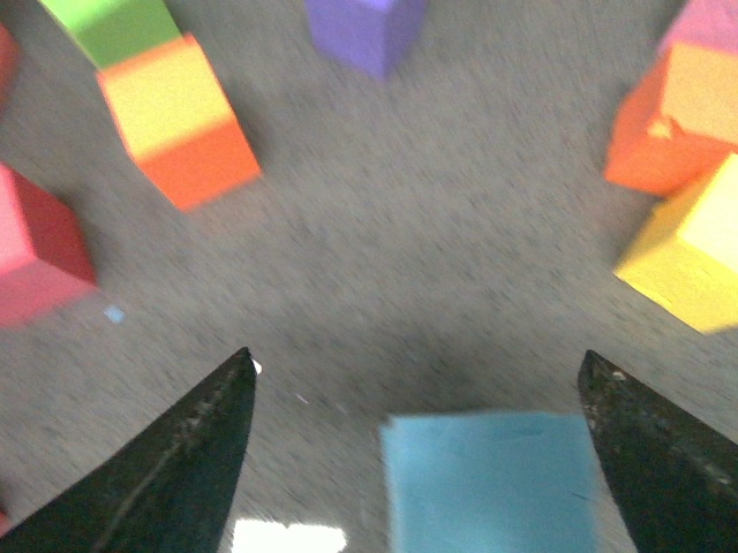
### From the camera's view, which side of the red cube seen at column 47, row 271 should I push, right or left, to slide it toward the yellow foam cube seen at column 680, row 262?
[A] right
[B] left
B

### Is the yellow foam cube seen at column 680, row 262's center x pixel coordinate greater than the red cube seen at column 47, row 271's?
[A] yes
[B] no
A

